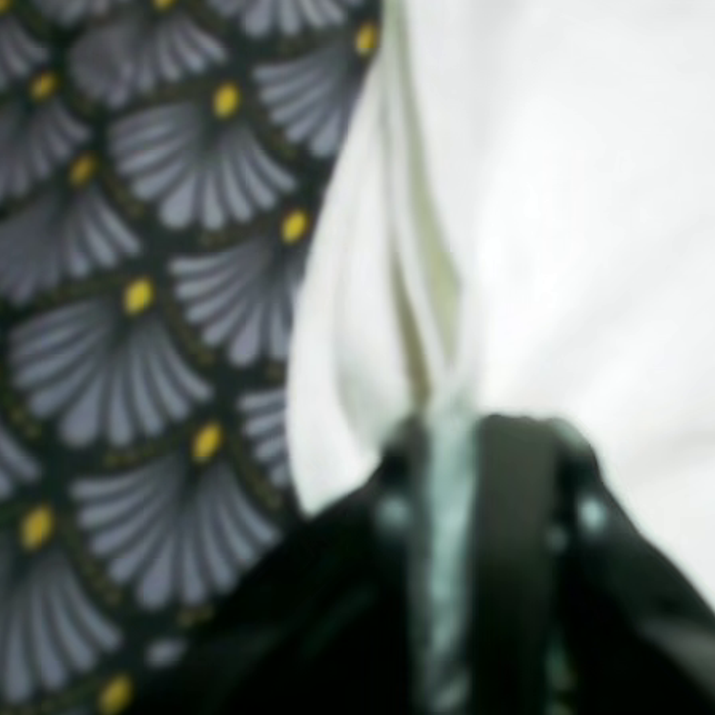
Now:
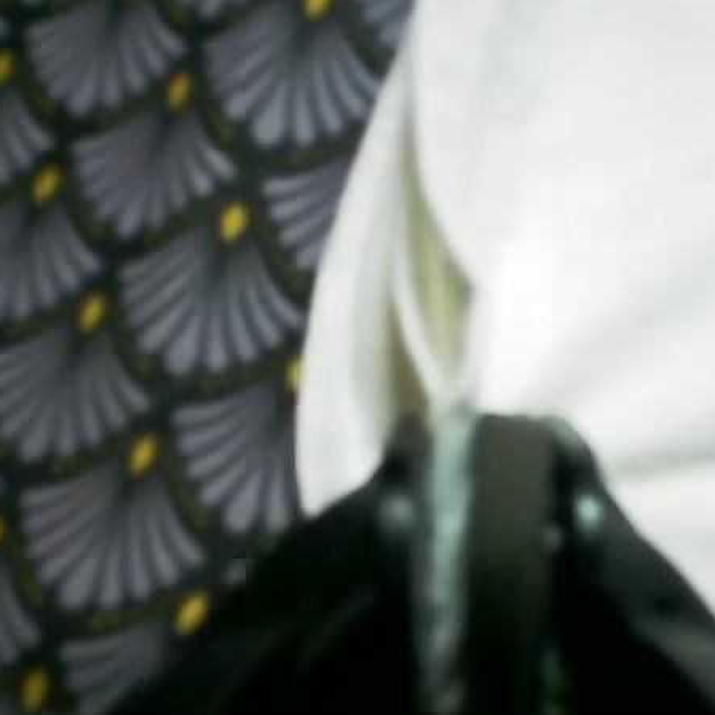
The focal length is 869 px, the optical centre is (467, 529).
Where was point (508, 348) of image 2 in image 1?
moved
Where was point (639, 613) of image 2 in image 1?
on the gripper
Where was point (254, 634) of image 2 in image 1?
on the gripper
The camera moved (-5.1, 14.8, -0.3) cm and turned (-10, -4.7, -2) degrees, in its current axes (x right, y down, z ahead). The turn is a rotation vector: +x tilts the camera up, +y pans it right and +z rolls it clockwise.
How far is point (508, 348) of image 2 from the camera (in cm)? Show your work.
Same point in image 1: it moved, so can't triangulate
Estimated depth ≈ 12.3 cm
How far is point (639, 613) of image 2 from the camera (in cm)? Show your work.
Same point in image 1: it moves with the camera, so can't triangulate
Estimated depth ≈ 8.4 cm
